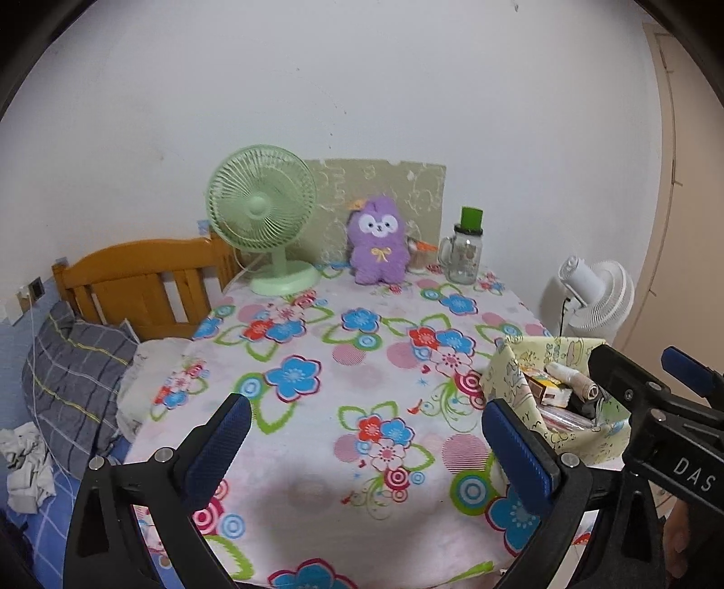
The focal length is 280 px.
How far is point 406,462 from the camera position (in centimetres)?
27.6

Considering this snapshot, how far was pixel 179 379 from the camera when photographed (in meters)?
0.36

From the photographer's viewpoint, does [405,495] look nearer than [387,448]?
Yes

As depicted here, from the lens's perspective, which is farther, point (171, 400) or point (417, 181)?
point (417, 181)

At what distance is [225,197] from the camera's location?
0.44 metres

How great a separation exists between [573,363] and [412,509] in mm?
295

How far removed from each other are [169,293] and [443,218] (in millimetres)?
877

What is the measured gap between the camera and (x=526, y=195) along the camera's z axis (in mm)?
672

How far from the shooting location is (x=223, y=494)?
22.4cm

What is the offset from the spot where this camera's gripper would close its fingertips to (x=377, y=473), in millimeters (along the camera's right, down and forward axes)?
(13, 133, 134)

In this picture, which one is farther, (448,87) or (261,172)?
(448,87)

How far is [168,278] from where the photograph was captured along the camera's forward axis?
715mm

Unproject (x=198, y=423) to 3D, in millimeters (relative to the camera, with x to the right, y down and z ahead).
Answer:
(-219, 140, 301)

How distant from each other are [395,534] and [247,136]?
814 millimetres

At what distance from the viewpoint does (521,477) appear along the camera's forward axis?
0.07 m

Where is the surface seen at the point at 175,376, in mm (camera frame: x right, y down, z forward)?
(-304, 95, 364)

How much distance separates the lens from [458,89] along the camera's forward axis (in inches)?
20.21

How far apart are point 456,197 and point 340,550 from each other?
30.58 inches

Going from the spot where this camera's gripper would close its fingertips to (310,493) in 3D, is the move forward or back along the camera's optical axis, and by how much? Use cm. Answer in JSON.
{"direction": "forward", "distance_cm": 11.0}

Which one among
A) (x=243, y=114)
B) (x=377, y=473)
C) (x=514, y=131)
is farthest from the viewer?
(x=514, y=131)

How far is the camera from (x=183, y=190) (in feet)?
1.96

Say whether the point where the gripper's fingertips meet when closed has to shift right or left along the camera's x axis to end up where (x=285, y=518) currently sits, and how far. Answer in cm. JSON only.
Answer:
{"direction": "left", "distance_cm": 7.7}

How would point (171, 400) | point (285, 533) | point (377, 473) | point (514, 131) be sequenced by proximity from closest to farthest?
point (285, 533) < point (377, 473) < point (171, 400) < point (514, 131)

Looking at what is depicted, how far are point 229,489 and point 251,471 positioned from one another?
35 millimetres

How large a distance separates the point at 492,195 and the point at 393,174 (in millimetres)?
290

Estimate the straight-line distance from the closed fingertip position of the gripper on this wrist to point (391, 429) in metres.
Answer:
0.21

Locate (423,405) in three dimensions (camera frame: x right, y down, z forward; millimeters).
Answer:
(76, 116, 346)
